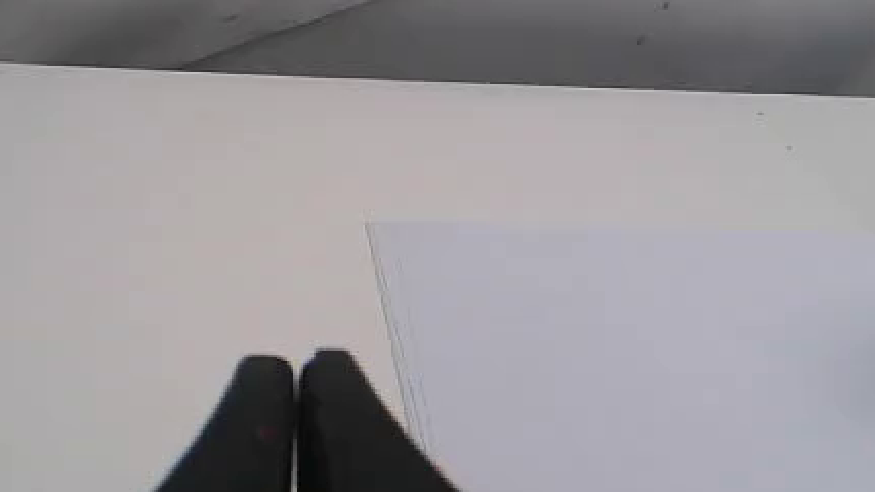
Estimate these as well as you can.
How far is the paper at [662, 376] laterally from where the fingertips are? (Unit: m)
0.163 meters to the right.
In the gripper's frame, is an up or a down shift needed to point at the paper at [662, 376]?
Down.
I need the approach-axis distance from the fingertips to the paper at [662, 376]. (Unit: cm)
29.2 centimeters.
